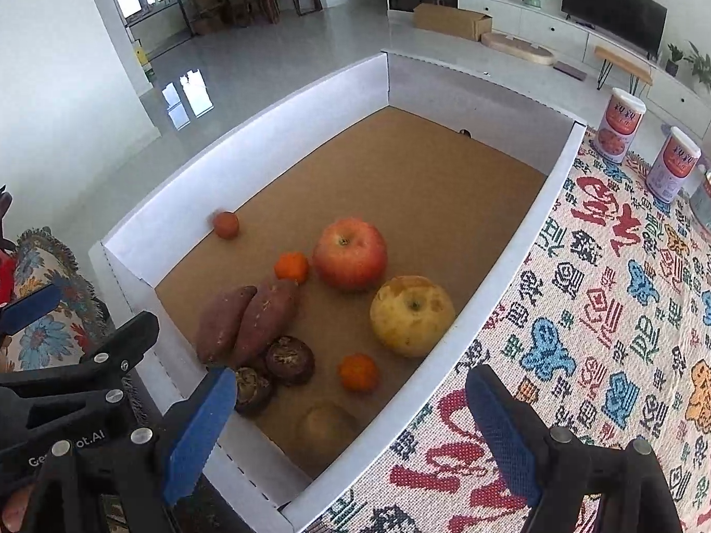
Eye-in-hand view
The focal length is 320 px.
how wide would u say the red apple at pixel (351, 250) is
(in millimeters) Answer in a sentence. Width-wise, the red apple at pixel (351, 250) comes in at 60 mm.
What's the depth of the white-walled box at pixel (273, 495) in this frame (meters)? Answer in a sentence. The z-distance from the camera to the white-walled box at pixel (273, 495) is 0.14 m.
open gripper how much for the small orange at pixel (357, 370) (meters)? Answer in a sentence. Edge to edge, the small orange at pixel (357, 370) spans 0.03 m.
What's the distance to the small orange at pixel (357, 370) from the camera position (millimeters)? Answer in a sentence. The camera sees the small orange at pixel (357, 370) at a depth of 231 mm.
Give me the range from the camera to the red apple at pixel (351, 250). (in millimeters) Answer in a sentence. The red apple at pixel (351, 250) is at a depth of 254 mm.
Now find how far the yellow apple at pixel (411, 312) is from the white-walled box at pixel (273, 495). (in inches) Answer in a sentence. The distance of the white-walled box at pixel (273, 495) from the yellow apple at pixel (411, 312) is about 6 in.
